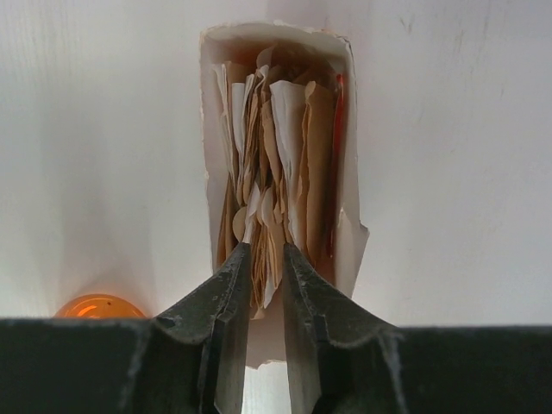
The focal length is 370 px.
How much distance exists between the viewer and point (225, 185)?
157mm

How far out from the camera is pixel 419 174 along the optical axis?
10.64 inches

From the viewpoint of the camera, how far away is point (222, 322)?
0.241 feet

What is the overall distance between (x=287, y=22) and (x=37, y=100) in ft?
0.620

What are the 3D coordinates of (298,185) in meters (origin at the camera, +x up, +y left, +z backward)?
(0.009, -0.009, -0.153)

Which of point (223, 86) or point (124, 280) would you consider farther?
point (124, 280)

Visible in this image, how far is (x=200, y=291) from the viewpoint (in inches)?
3.66

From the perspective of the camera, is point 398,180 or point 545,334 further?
point 398,180

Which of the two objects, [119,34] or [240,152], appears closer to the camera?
[240,152]

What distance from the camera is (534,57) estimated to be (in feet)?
0.817

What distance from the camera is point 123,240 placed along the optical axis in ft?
0.951

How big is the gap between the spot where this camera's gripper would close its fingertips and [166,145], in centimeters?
15.7

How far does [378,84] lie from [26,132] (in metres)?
0.259

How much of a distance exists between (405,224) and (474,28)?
0.140 m

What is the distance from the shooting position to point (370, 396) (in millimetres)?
38

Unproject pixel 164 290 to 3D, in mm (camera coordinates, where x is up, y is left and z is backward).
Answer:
(-67, 90, -299)

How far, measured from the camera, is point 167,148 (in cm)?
27.2

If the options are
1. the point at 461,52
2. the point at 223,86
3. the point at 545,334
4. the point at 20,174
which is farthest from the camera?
the point at 20,174

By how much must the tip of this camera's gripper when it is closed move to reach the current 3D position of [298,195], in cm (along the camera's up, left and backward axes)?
(2.2, -1.3, -0.5)

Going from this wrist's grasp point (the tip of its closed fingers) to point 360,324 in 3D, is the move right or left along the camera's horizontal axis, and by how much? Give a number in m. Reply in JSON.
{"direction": "right", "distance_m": 0.020}

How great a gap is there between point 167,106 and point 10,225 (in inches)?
6.36

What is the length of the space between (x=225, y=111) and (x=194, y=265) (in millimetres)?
175

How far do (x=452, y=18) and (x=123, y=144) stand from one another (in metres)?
0.244

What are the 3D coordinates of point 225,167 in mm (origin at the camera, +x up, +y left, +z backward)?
(16, 21, -155)

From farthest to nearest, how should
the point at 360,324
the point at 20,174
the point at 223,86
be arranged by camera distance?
the point at 20,174, the point at 223,86, the point at 360,324

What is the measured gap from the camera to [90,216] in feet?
0.940

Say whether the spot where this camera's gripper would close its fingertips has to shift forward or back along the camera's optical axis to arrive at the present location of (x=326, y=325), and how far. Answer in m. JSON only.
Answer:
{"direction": "back", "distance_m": 0.079}
